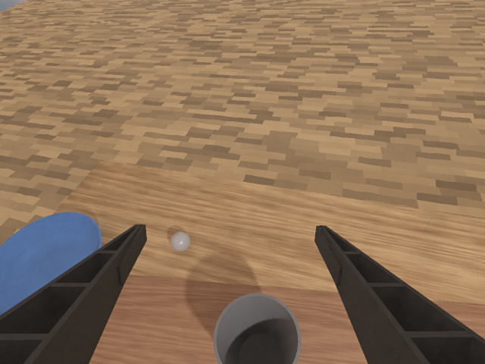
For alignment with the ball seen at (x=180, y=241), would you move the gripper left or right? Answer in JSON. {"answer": "left"}
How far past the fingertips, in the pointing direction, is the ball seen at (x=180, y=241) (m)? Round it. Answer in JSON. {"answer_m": 0.25}
